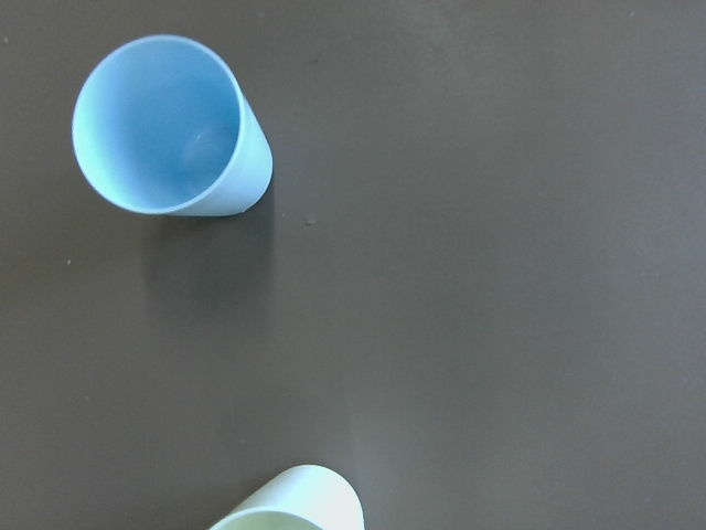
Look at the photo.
The surface at (132, 169) sits 25.5 cm from the camera.
In this image, the depth of the surface at (137, 401) is roughly 29.6 cm.
The vector from the surface at (588, 101) to the surface at (137, 401) has a length of 30.5 cm.
As far as I can tell, the surface at (156, 273) is 29.9 cm from the camera.
The distance from the camera to the surface at (588, 101) is 27.7 cm.
